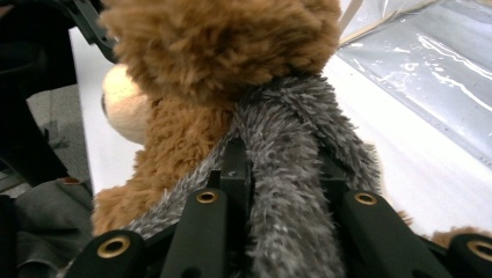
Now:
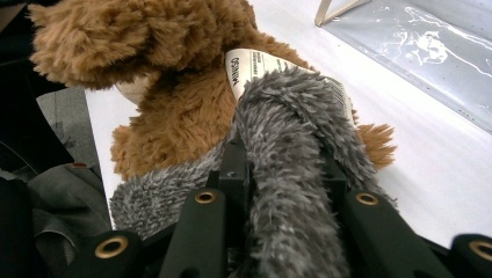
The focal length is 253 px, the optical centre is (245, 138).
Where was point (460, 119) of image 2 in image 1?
[482, 168]
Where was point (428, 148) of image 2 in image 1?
[448, 200]
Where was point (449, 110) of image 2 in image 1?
[470, 157]
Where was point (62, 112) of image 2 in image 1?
[57, 111]
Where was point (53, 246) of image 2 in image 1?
[38, 276]
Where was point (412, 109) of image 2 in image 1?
[430, 152]
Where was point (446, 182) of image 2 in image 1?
hidden
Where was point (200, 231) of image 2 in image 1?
on the gripper
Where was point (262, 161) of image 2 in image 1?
moved
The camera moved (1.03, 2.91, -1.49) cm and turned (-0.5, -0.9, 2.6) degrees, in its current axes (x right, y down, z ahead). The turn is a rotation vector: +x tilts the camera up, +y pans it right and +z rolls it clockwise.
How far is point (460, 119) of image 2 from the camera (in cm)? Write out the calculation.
In image 1: (482, 168)
Lens distortion: small
With the camera's turn undone = (482, 168) rotated by (0.5, 0.9, -2.6) degrees = (490, 155)
Parallax in y = 155 − 119 = 36 px
Pixels from centre = 155 − 138 = 17 px
Depth = (focal length × move down − pixels from centre × move ahead) ÷ parallax = (253 × 2.91 − 17 × (-1.49)) ÷ 36 = (736.23 − (-25.33)) ÷ 36 = 761.56 ÷ 36 = 21.2 cm
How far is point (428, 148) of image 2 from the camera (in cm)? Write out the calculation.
In image 1: (448, 200)
Lens distortion: small
With the camera's turn undone = (448, 200) rotated by (0.5, 0.9, -2.6) degrees = (457, 189)
Parallax in y = 189 − 148 = 41 px
Pixels from centre = 189 − 138 = 51 px
Depth = (focal length × move down − pixels from centre × move ahead) ÷ parallax = (253 × 2.91 − 51 × (-1.49)) ÷ 41 = (736.23 − (-75.99)) ÷ 41 = 812.22 ÷ 41 = 19.8 cm
